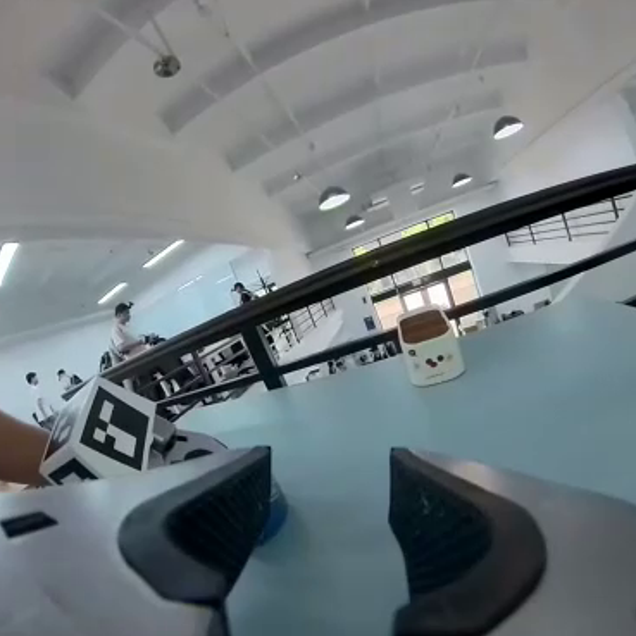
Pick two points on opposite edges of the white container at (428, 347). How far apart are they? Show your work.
True span ~ 10.2 cm
Edges: (401, 353), (458, 337)
Span in pixels = sqrt((458 - 401)**2 + (353 - 337)**2) = 59 px
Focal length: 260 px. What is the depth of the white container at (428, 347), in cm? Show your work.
Depth = focal length * true span / span in pixels = 260 * 10.2 / 59 = 44.9 cm
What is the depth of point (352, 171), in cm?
522.7
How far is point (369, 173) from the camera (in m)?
5.289
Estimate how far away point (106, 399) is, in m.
0.170
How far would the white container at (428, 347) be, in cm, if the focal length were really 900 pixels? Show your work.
Depth = focal length * true span / span in pixels = 900 * 10.2 / 59 = 155.6 cm
